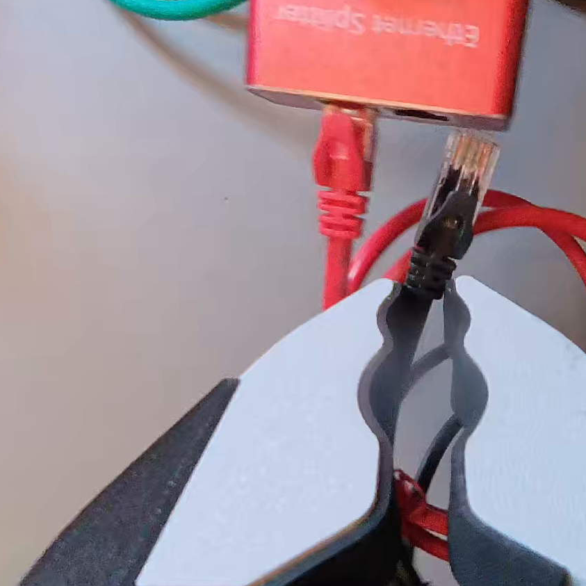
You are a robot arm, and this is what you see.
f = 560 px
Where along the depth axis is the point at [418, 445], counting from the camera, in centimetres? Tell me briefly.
The distance between the lens and the point at [418, 445] is 23.4 cm.
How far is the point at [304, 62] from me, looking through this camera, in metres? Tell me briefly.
The point at [304, 62] sits 0.121 m from the camera.
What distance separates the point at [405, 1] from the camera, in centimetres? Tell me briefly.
In camera coordinates, the point at [405, 1] has a depth of 11.2 cm.
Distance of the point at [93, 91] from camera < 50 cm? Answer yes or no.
Yes.
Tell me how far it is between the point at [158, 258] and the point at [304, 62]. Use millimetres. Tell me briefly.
The point at [158, 258] and the point at [304, 62] sit about 128 mm from each other.
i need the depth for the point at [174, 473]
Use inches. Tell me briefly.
Seen from the camera, the point at [174, 473] lies at a depth of 3.2 in.
